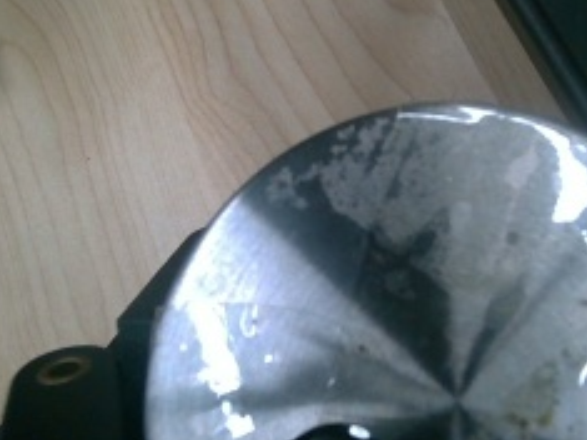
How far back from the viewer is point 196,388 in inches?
2.69

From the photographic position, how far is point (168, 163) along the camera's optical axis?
0.716 ft

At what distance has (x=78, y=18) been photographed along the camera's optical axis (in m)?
0.240

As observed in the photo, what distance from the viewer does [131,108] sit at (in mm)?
226

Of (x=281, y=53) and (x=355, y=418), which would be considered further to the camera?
(x=281, y=53)

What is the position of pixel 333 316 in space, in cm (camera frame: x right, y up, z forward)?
(0.5, -1.2, 6.7)

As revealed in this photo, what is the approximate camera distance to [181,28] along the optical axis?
23.2 cm

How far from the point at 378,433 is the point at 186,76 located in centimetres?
19.1

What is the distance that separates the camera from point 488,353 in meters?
0.063

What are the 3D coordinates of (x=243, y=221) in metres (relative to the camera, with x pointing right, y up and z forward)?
(-0.006, 0.000, 0.073)

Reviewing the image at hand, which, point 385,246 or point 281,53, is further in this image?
point 281,53

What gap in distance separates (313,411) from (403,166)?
33 mm

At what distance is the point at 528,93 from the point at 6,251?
21.0 centimetres

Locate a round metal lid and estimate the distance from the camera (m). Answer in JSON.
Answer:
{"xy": [458, 328], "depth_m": 0.064}

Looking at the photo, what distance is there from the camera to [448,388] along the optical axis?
2.46 inches

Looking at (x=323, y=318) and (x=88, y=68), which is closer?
(x=323, y=318)

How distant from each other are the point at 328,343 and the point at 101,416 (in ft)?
0.094

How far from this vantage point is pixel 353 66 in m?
0.216
